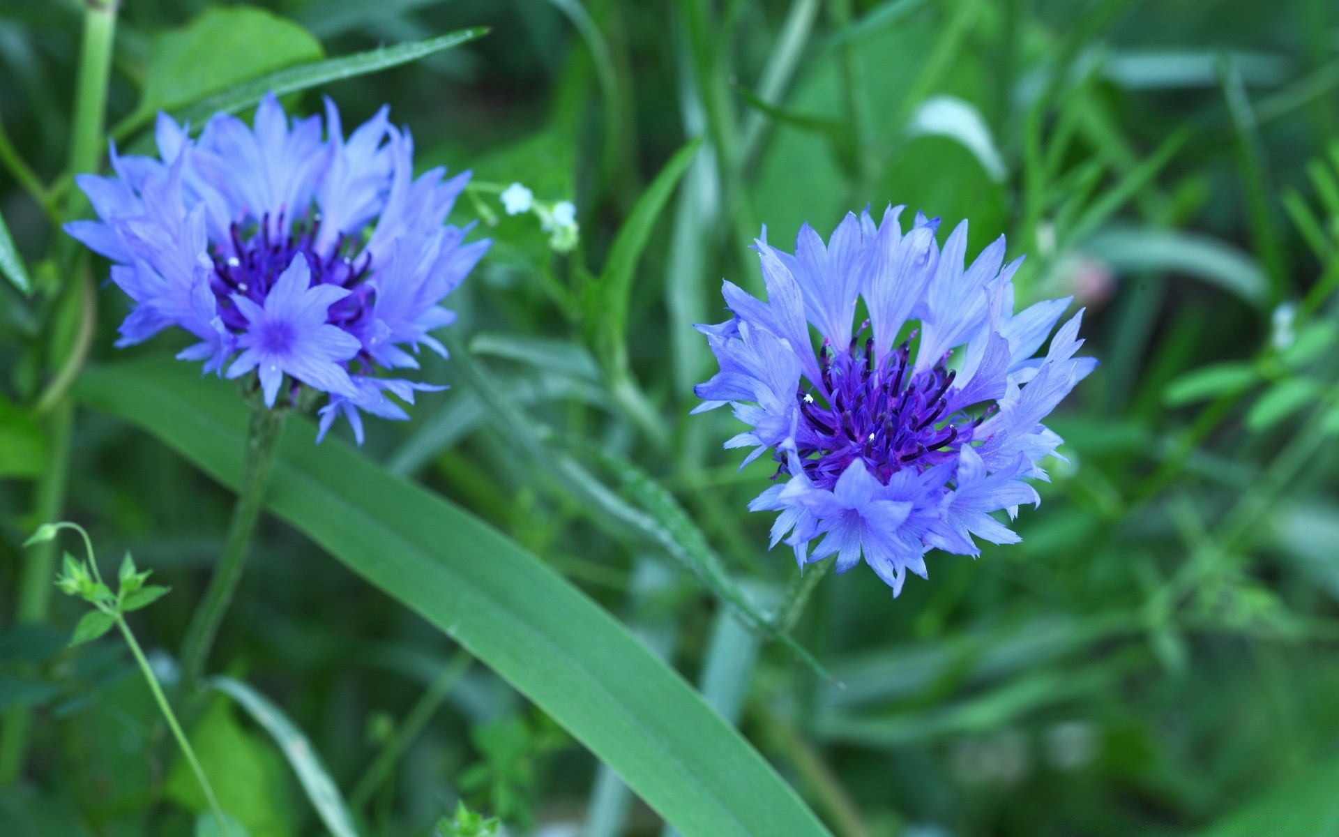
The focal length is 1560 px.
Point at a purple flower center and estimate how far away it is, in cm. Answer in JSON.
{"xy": [877, 416], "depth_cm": 16.7}
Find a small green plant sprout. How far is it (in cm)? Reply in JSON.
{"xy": [116, 615], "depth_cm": 16.8}
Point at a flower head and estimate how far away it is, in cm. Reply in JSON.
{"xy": [286, 252], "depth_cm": 18.4}
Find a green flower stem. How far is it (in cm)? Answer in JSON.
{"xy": [234, 540], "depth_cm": 18.2}
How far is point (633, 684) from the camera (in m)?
0.185
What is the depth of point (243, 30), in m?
0.200
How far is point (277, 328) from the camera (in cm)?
16.4
